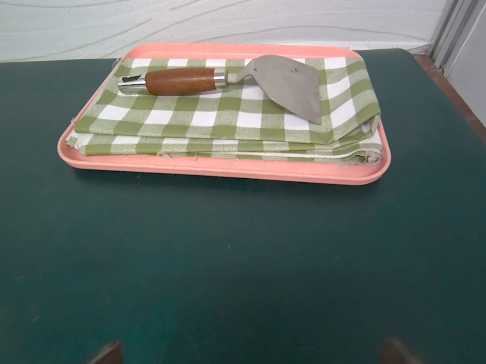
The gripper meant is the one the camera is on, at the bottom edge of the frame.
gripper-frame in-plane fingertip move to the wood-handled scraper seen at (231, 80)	left: 0.9 inches, up: 2.9 inches
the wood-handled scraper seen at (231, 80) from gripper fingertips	10.8 inches
